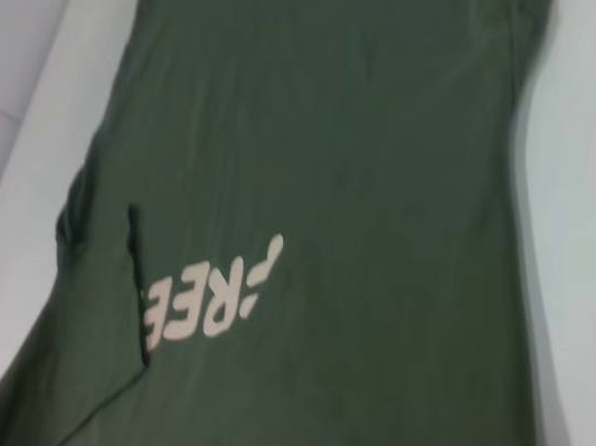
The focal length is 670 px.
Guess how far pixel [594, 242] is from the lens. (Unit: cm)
25.3
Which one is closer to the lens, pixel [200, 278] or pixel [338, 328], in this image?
pixel [338, 328]
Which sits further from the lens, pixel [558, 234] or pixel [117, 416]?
pixel [117, 416]
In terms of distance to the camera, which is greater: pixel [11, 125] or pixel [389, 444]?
pixel [11, 125]
